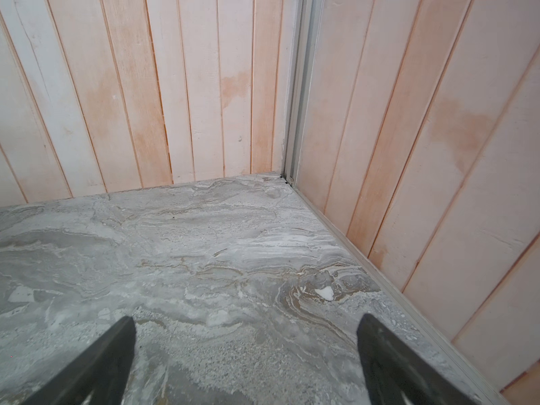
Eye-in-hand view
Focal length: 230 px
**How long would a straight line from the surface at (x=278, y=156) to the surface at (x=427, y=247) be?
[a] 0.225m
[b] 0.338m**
b

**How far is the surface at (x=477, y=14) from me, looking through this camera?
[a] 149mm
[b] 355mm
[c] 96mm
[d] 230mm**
d

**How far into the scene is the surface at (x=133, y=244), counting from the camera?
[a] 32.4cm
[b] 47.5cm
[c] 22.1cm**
a

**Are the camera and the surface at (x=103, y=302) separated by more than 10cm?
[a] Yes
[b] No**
a

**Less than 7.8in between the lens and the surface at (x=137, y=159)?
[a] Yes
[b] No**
b

